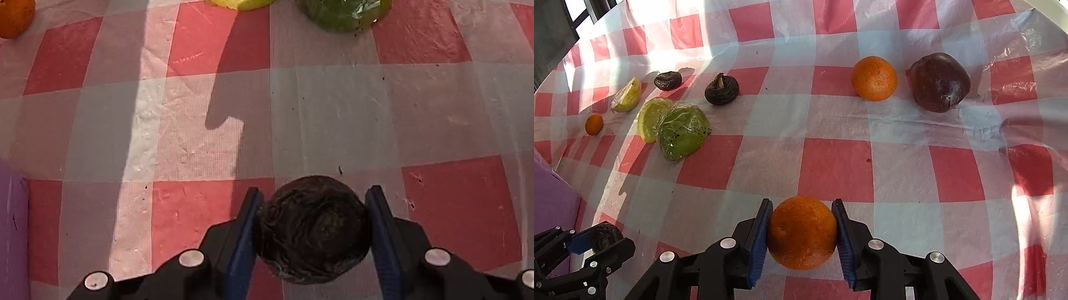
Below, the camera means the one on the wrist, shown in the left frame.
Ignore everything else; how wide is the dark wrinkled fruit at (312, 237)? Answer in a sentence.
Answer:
That'd be about 36mm.
